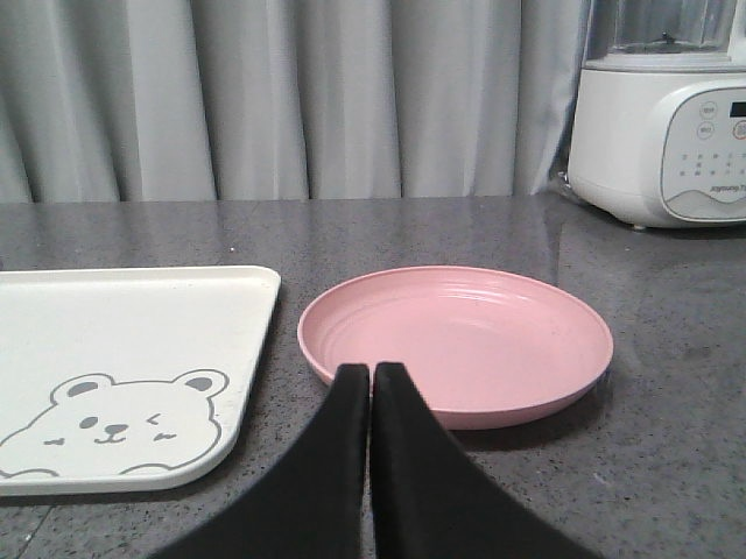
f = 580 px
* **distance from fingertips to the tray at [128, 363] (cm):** 31
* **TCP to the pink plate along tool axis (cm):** 24
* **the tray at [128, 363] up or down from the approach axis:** down
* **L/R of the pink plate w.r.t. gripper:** right
